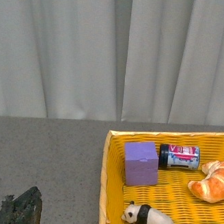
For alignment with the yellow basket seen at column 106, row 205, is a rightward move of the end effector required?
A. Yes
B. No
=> B. No
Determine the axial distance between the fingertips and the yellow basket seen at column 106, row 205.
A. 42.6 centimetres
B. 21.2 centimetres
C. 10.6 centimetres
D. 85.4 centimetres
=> B. 21.2 centimetres
